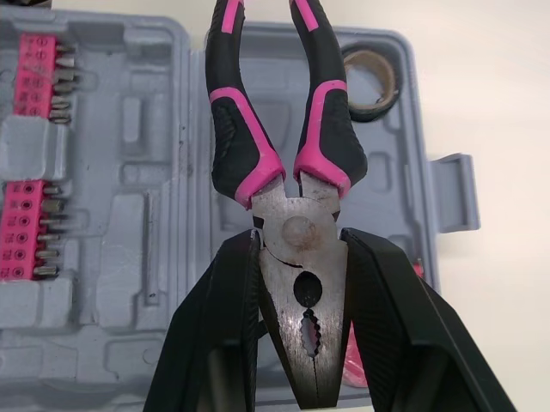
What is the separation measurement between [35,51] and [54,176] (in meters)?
0.066

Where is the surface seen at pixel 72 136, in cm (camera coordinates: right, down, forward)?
(-10.4, -3.7, 17.1)

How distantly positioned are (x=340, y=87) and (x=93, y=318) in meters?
0.147

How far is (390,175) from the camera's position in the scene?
0.190 meters

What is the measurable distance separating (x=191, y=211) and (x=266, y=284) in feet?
0.289

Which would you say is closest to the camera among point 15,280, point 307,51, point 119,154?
point 307,51

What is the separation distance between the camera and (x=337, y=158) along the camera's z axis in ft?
0.327

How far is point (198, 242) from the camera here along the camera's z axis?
0.535ft

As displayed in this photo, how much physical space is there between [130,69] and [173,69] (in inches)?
1.06

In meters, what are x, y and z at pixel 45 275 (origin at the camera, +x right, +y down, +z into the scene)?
(-0.106, 0.031, 0.155)

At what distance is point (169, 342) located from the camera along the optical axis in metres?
0.061

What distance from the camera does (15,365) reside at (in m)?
0.148

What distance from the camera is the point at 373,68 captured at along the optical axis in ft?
0.659

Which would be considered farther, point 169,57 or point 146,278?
point 169,57

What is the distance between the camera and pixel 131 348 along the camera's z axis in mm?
155

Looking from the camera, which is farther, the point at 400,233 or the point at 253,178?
the point at 400,233

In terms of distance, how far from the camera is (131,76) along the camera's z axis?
181 mm

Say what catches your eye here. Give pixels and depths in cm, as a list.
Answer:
- pliers [236,146]: 9.8 cm
